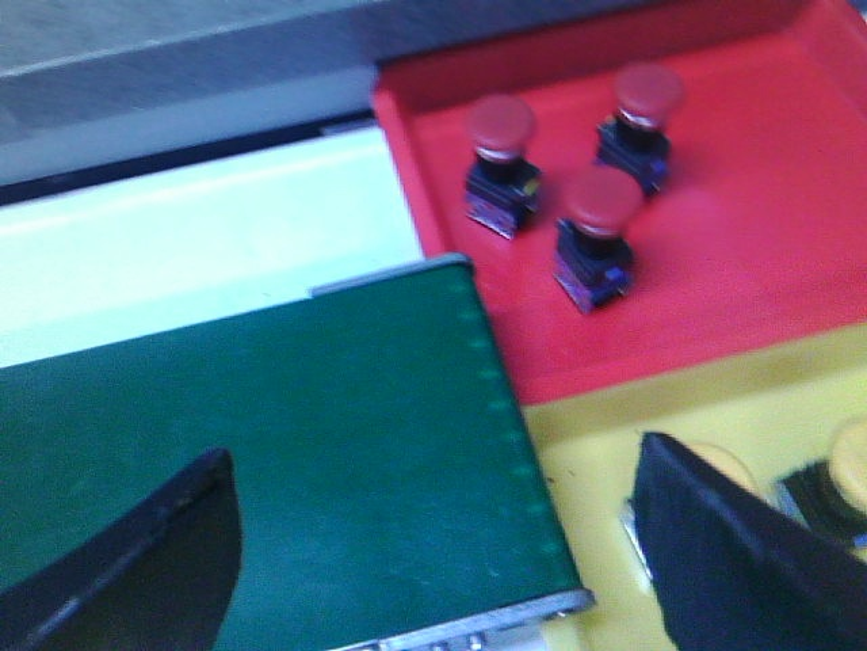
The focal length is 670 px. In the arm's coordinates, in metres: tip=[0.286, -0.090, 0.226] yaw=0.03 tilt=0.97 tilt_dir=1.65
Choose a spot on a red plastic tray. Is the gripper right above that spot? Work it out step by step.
Red plastic tray: pixel (751, 244)
Spot straight below the gripper: (474, 637)
Gap right in the picture: about 0.168 m
Gap up in the picture: about 0.214 m
Picture right, in the arm's axes = (cos(yaw), sin(yaw)) = (cos(0.03), sin(0.03)) = (1.000, 0.030)
Picture up, in the arm's axes = (-sin(yaw), cos(yaw)) = (-0.030, 1.000)
Move = gap right * picture right + gap up * picture up = 0.168 * (1.000, 0.030) + 0.214 * (-0.030, 1.000) = (0.162, 0.219) m
Target = tip + move = (0.286, -0.090) + (0.162, 0.219) = (0.448, 0.129) m
Length of the move = sqrt(0.162^2 + 0.219^2) = 0.272 m
Lined up (within 0.02 m)? 0.272 >= 0.02, so no
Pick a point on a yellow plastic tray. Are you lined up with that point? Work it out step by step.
Yellow plastic tray: pixel (772, 406)
Spot straight below the gripper: (474, 637)
Gap right in the picture: about 0.154 m
Gap up in the picture: about 0.113 m
Picture right, in the arm's axes = (cos(yaw), sin(yaw)) = (cos(0.03), sin(0.03)) = (1.000, 0.030)
Picture up, in the arm's axes = (-sin(yaw), cos(yaw)) = (-0.030, 1.000)
Move = gap right * picture right + gap up * picture up = 0.154 * (1.000, 0.030) + 0.113 * (-0.030, 1.000) = (0.151, 0.118) m
Target = tip + move = (0.286, -0.090) + (0.151, 0.118) = (0.437, 0.028) m
Length of the move = sqrt(0.151^2 + 0.118^2) = 0.192 m
Lined up (within 0.02 m)? 0.192 >= 0.02, so no
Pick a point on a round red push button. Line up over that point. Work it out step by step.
Round red push button: pixel (603, 197)
Spot straight below the gripper: (474, 637)
Gap right in the picture: about 0.071 m
Gap up in the picture: about 0.186 m
Picture right, in the arm's axes = (cos(yaw), sin(yaw)) = (cos(0.03), sin(0.03)) = (1.000, 0.030)
Picture up, in the arm's axes = (-sin(yaw), cos(yaw)) = (-0.030, 1.000)
Move = gap right * picture right + gap up * picture up = 0.071 * (1.000, 0.030) + 0.186 * (-0.030, 1.000) = (0.065, 0.188) m
Target = tip + move = (0.286, -0.090) + (0.065, 0.188) = (0.351, 0.098) m
Length of the move = sqrt(0.065^2 + 0.188^2) = 0.199 m
Lined up to begin with (within 0.02 m)? 0.199 >= 0.02, so no
